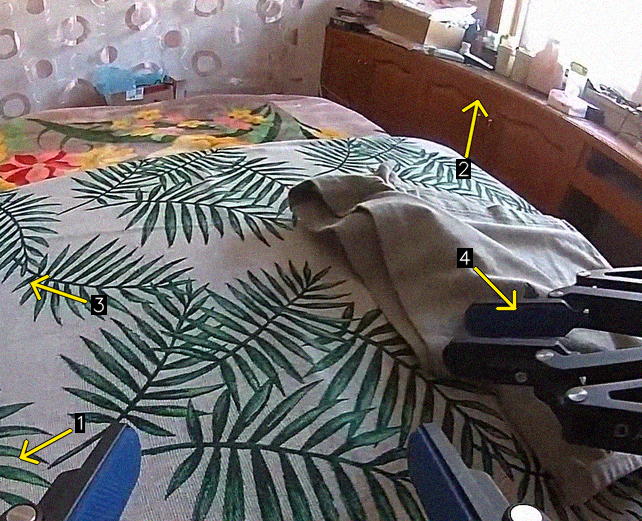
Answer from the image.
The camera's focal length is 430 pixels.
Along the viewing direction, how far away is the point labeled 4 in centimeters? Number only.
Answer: 17.0
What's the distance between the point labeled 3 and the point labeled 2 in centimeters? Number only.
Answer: 149.4
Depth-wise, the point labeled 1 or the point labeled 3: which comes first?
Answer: point labeled 1
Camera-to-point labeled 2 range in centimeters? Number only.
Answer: 137.4
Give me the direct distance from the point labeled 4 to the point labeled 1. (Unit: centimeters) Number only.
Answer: 21.4
